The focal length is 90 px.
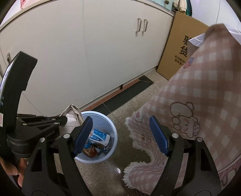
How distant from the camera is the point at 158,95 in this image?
0.603 ft

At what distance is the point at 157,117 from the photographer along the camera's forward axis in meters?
0.191

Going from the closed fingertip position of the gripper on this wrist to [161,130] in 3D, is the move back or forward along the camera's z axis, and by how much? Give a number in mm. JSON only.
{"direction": "back", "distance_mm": 48}

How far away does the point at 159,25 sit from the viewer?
0.591 m

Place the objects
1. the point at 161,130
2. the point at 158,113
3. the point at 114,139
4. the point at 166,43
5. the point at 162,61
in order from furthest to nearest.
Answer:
the point at 162,61, the point at 166,43, the point at 114,139, the point at 158,113, the point at 161,130

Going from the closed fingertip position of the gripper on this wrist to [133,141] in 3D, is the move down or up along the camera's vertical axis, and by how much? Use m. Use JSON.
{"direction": "down", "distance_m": 0.195}

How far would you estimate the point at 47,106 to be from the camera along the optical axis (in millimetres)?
413

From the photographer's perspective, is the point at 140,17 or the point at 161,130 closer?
the point at 161,130

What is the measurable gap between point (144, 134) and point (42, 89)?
0.501m

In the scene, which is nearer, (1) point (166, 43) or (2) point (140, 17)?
(2) point (140, 17)

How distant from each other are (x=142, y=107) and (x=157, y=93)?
76mm

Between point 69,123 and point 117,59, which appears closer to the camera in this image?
point 69,123

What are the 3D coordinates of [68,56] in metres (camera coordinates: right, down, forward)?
(-0.239, -0.165, 0.349)

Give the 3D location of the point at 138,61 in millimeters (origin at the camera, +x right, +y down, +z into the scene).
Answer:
(152, -276, 760)

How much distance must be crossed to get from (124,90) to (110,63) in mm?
381

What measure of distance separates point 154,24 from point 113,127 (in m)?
0.777

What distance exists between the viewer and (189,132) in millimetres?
128

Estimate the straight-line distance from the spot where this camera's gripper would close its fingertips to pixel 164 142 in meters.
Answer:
0.074

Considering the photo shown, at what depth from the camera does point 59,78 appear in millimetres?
385

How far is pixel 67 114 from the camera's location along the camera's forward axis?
0.554ft

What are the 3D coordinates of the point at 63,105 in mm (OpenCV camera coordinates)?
(-368, 84, 510)

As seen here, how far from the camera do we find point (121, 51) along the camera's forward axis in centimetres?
56.1

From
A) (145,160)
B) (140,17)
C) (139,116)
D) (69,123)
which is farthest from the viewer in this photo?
(145,160)

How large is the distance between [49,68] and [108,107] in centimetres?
54.6

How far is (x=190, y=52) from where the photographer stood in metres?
0.195

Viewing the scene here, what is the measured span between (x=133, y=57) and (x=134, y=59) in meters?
0.028

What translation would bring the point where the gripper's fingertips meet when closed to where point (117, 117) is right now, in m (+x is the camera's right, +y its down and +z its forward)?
(-0.028, 0.152, 0.583)
